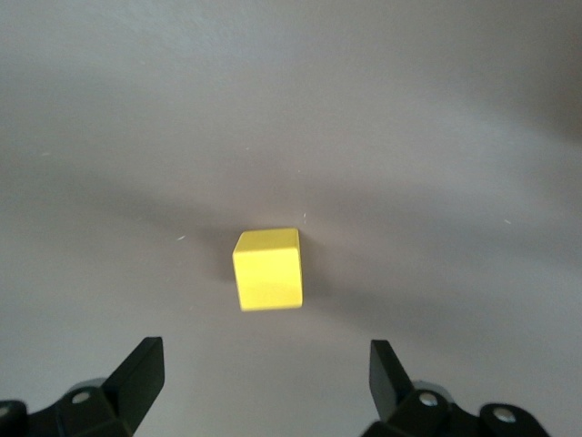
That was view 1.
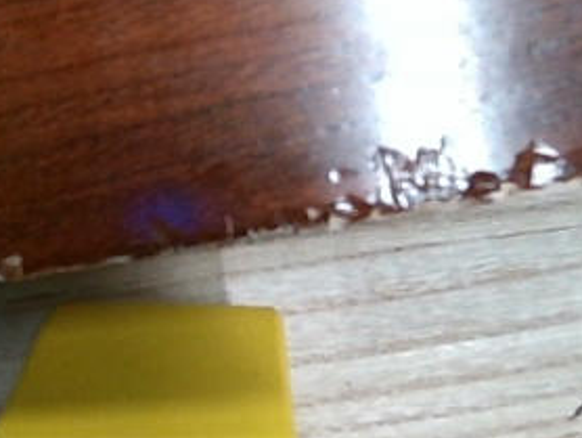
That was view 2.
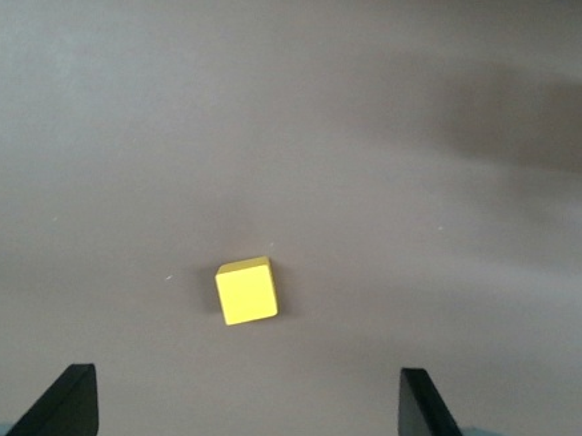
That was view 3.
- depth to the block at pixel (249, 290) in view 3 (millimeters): 484
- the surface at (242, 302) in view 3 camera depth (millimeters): 484
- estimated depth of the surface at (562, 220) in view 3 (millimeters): 530
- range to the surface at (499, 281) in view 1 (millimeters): 316
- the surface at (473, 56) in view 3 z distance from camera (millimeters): 510
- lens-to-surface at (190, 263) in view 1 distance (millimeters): 318
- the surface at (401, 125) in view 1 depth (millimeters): 277
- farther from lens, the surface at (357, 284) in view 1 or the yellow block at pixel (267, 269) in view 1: surface at (357, 284) in view 1
